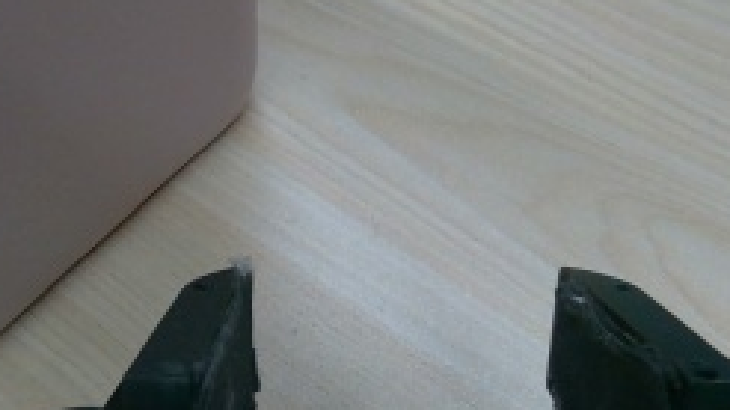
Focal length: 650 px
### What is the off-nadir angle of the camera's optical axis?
37°.

